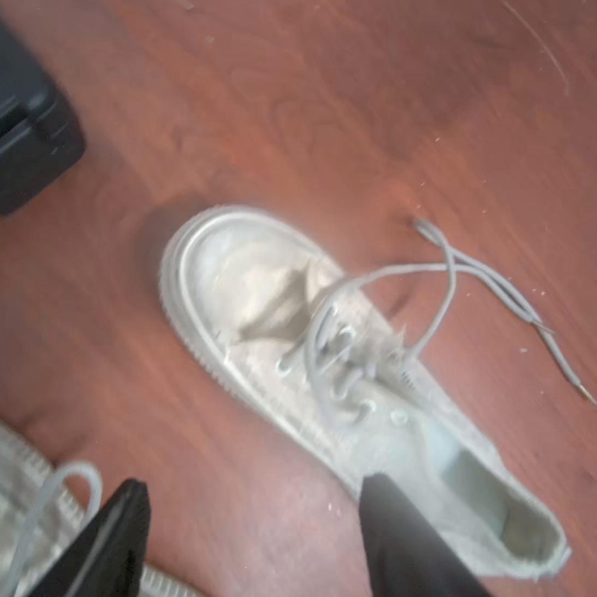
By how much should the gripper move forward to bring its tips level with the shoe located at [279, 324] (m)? Estimated 0.106 m.
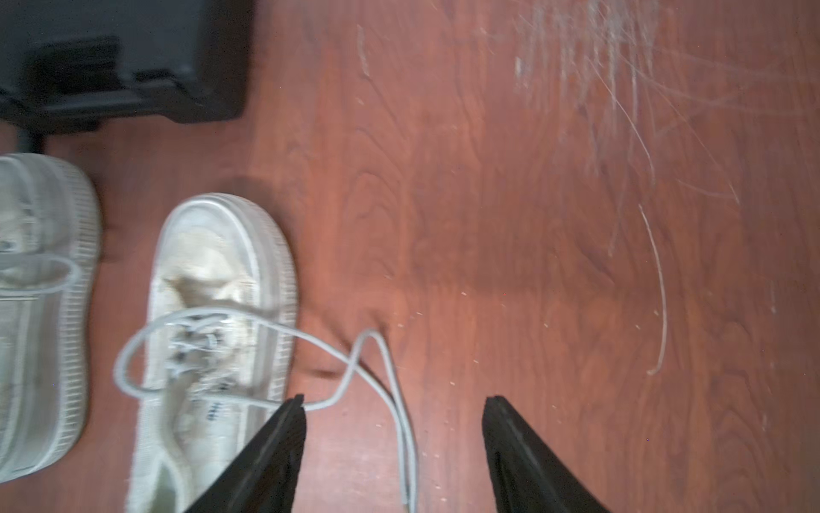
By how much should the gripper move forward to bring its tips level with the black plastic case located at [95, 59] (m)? Estimated 0.225 m.
